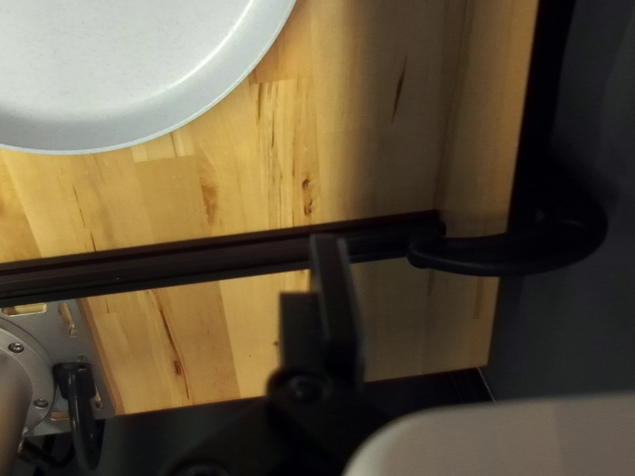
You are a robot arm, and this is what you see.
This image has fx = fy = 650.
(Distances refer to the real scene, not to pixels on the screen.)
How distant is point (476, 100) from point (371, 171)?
It's about 2.7 in.
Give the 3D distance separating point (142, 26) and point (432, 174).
About 7.4 in apart.
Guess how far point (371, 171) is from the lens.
It's roughly 15.6 in from the lens.
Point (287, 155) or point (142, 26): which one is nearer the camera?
It's point (142, 26).
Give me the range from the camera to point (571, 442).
Looks like 2.9 in.
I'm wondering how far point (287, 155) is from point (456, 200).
Approximately 4.4 in.
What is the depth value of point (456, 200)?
The depth is 16.5 in.
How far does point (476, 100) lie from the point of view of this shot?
15.0 in from the camera.
